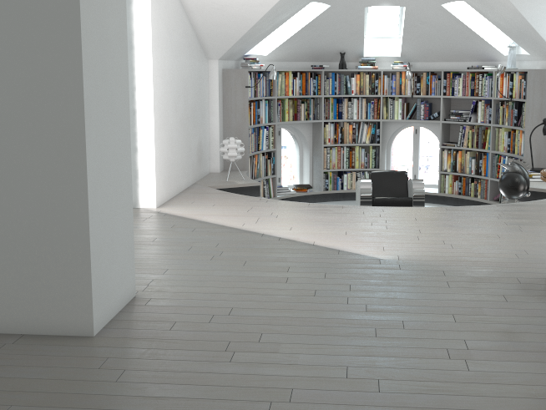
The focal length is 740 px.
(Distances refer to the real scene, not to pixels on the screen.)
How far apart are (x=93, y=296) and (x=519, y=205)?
498cm

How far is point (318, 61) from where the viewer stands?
453 inches

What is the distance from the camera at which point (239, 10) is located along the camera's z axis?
8.24m

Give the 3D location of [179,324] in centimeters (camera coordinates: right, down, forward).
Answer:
(-50, 63, 396)

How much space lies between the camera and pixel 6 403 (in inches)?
120

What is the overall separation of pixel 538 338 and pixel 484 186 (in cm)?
733

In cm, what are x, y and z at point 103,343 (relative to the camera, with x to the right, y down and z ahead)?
(-84, 68, 369)

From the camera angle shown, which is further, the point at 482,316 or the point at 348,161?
the point at 348,161

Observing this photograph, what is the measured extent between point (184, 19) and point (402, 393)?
240 inches

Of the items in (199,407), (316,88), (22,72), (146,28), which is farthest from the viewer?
(316,88)

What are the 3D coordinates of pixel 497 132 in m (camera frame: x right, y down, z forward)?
(3.19, -1.03, 10.43)

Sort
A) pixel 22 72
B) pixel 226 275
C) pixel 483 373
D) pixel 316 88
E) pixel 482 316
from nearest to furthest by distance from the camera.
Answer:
pixel 483 373
pixel 22 72
pixel 482 316
pixel 226 275
pixel 316 88

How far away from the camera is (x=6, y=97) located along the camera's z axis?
3.62m

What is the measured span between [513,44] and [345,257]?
237 inches

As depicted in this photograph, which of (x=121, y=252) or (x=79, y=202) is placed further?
(x=121, y=252)

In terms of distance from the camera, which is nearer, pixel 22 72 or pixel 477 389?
pixel 477 389

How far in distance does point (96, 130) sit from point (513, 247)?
338 centimetres

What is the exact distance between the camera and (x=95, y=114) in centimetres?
374

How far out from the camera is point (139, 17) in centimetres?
699

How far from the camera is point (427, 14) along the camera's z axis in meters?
10.3

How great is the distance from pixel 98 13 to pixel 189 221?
3112 mm

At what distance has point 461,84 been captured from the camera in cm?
1087

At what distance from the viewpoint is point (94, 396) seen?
310 cm
